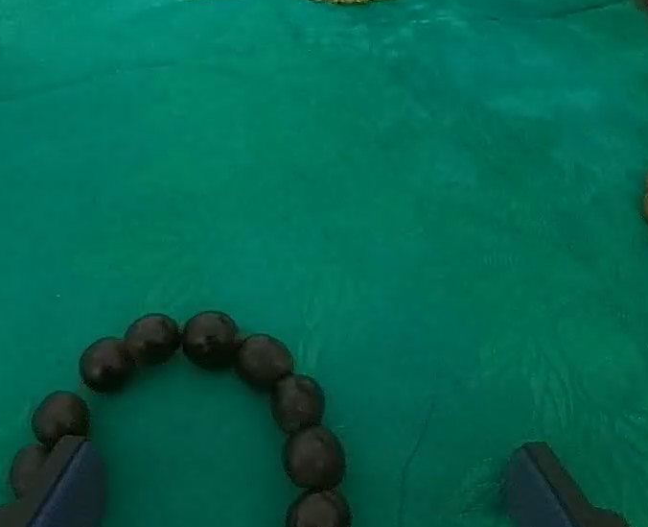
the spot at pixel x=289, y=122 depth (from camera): 0.190 m
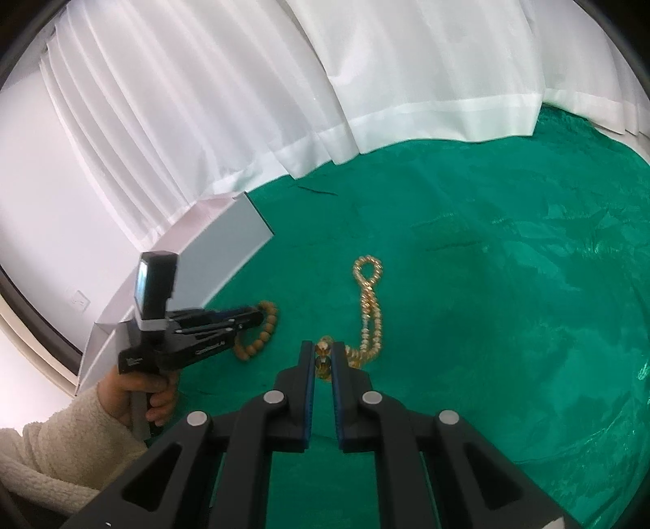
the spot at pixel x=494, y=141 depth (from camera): 0.329 m
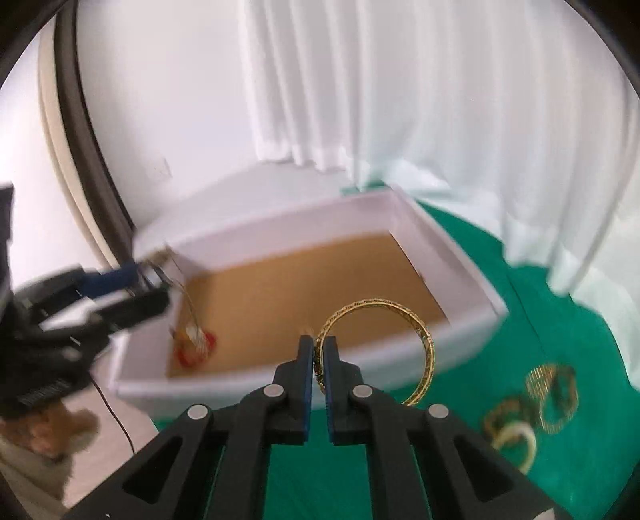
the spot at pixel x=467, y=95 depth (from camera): 0.313 m
